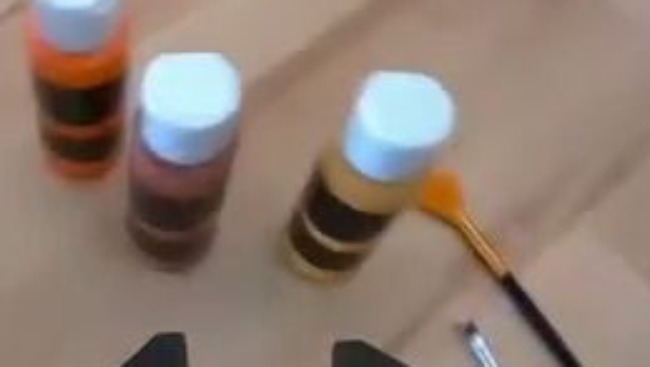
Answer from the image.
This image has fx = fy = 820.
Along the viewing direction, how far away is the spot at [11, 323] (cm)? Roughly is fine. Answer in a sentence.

The spot at [11, 323] lies at roughly 27 centimeters from the camera.

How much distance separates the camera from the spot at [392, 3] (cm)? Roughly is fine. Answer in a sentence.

Seen from the camera, the spot at [392, 3] lies at a depth of 38 centimeters.

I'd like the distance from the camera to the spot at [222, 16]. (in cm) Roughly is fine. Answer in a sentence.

The distance between the camera and the spot at [222, 16] comes out to 36 centimeters.

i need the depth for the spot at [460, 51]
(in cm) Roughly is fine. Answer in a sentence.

Looking through the camera, the spot at [460, 51] is about 38 centimeters away.

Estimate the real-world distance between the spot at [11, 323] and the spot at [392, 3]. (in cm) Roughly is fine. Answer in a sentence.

The vector from the spot at [11, 323] to the spot at [392, 3] has a length of 22 centimeters.

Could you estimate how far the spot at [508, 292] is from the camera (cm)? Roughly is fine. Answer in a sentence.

Relative to the camera, the spot at [508, 292] sits at a depth of 33 centimeters.

